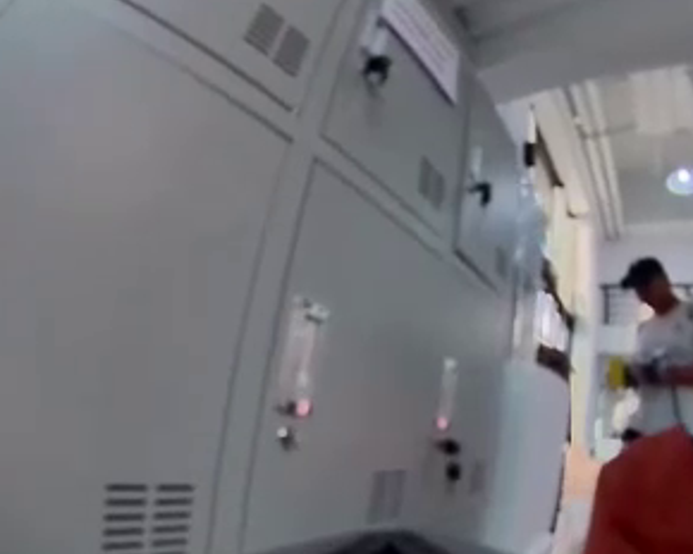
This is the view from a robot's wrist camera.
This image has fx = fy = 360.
<question>Is the spot at (299, 77) further away from the camera than the spot at (82, 127)?
(A) Yes
(B) No</question>
<answer>A</answer>
<question>Is the spot at (622, 146) further away from the camera than the spot at (469, 414)?
(A) Yes
(B) No</question>
<answer>A</answer>
<question>Is the spot at (290, 330) further away from the camera than the spot at (99, 519)?
(A) Yes
(B) No</question>
<answer>A</answer>
<question>Is the separation between the spot at (350, 249) and the camera under 0.9 meters?
(A) Yes
(B) No</question>
<answer>A</answer>
<question>Give me the direct distance from the spot at (82, 127) to the spot at (469, 414).
(A) 0.372 meters
(B) 0.643 meters</question>
<answer>B</answer>
<question>Calculate the distance from the spot at (299, 77) to the spot at (622, 146).
(A) 10.637 meters
(B) 6.545 meters
(C) 17.287 meters</question>
<answer>B</answer>
